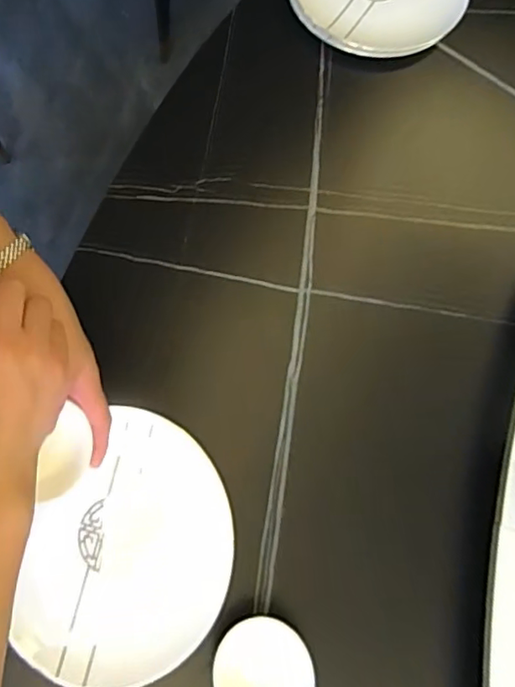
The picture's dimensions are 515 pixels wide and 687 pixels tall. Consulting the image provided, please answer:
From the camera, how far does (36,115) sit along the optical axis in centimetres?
131.7

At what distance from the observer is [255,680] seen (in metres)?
0.501

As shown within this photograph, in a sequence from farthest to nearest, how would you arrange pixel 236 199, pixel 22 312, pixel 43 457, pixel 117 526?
pixel 236 199 > pixel 117 526 > pixel 43 457 > pixel 22 312

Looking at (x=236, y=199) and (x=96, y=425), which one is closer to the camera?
(x=96, y=425)

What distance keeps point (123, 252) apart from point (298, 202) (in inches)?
7.46

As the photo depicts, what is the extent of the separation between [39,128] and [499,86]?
1.129 meters

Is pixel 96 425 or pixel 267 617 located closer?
pixel 96 425

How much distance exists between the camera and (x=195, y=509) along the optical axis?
50.9 cm

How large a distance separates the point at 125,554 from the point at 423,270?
17.14 inches

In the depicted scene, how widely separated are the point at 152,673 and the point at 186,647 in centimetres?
3.2

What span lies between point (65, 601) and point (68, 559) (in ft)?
0.096

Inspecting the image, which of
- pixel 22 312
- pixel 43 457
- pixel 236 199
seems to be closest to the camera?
pixel 22 312

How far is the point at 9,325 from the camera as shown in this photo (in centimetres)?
30.7

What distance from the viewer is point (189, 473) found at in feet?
1.669

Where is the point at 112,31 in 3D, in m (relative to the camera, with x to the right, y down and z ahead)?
(-0.387, -0.829, 1.256)

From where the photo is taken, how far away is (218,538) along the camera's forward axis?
1.665 ft

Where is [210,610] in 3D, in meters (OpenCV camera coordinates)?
(-0.047, 0.198, 0.499)

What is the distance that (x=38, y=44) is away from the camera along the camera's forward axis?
1380mm

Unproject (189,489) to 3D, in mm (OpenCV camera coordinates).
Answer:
(-67, 114, 509)

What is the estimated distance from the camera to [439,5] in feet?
1.911

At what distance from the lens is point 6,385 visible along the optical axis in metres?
0.299

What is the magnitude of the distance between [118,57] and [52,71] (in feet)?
0.815

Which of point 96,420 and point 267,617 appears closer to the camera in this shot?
point 96,420
